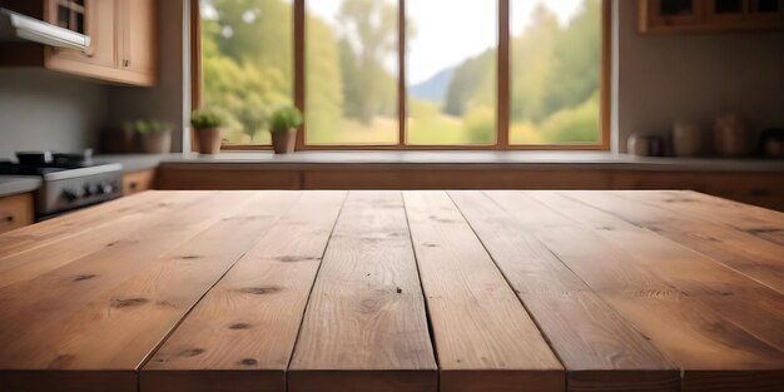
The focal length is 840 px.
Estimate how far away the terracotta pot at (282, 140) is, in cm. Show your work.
Endpoints: (271, 140), (296, 140)
Physical size ~ 13.9 cm
Size in the image = 296 - 271 = 25 px
Depth = focal length * physical size / size in the image = 840 * 13.9 / 25 = 467.0 cm
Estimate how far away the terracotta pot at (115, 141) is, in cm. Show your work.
Endpoints: (100, 139), (134, 139)
Physical size ~ 19.4 cm
Size in the image = 134 - 100 = 34 px
Depth = focal length * physical size / size in the image = 840 * 19.4 / 34 = 479.3 cm
